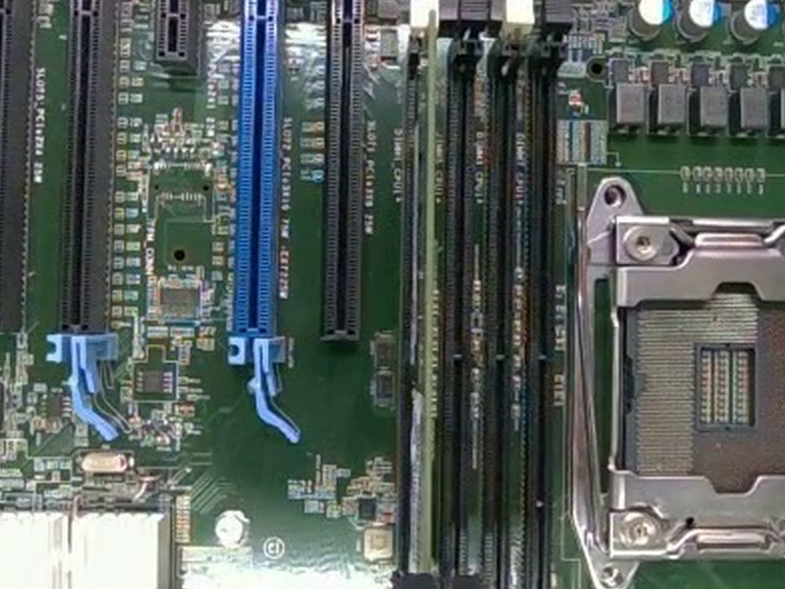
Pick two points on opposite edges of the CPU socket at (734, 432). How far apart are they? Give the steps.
Actual size ≈ 8.4 cm
Edges: (734, 219), (734, 557)
Apparent size = 557 - 219 = 338 px
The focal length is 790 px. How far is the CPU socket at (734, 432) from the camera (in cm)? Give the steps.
Depth = focal length × actual size / apparent size = 790 × 8.4 / 338 = 19.6 cm
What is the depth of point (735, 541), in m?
0.193
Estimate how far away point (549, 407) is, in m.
0.194
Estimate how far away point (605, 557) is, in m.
0.194
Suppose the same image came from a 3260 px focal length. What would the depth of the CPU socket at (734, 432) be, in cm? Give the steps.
Depth = focal length × actual size / apparent size = 3260 × 8.4 / 338 = 81.0 cm
